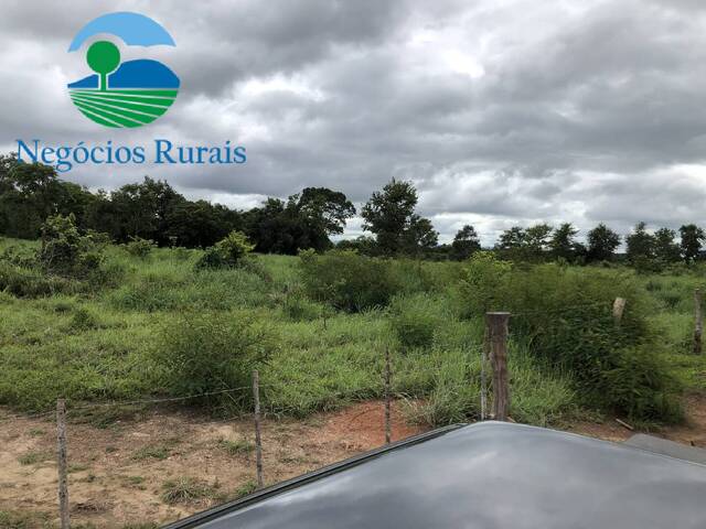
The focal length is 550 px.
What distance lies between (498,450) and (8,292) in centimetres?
1347

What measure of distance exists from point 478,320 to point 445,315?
143 centimetres

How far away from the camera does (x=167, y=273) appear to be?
14.0 meters

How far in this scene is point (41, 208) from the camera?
32.6m

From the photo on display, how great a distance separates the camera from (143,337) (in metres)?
8.68

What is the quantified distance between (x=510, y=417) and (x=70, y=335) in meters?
6.96

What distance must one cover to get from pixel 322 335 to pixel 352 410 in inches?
116

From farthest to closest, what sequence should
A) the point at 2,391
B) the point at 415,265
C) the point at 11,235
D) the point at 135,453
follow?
the point at 11,235, the point at 415,265, the point at 2,391, the point at 135,453

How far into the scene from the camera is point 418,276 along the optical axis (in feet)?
48.2

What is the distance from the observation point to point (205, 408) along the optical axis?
621cm

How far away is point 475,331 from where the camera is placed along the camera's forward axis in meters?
8.91

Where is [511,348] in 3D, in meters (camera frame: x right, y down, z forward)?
(2.22, 1.18, 7.71)

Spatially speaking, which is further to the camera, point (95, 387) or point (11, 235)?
point (11, 235)

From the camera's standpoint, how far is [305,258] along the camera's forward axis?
1513cm

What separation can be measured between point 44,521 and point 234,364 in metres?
2.70

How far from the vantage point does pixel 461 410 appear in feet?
19.7

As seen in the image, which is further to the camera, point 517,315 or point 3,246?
point 3,246

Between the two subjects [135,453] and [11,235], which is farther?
[11,235]

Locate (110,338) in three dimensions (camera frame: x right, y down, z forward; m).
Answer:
(-3.74, 1.15, 8.50)

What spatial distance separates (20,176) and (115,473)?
32618 mm

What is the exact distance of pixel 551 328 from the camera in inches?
294

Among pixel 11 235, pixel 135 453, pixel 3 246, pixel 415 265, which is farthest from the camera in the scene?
pixel 11 235

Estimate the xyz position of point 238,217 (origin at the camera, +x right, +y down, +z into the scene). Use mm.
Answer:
(-7861, -3228, 37875)
